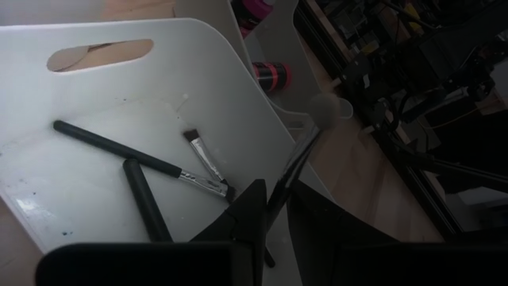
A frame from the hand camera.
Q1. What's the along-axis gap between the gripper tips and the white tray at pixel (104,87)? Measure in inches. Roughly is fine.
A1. 3 in

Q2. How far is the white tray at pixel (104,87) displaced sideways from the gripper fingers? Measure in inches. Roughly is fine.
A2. left 4 in

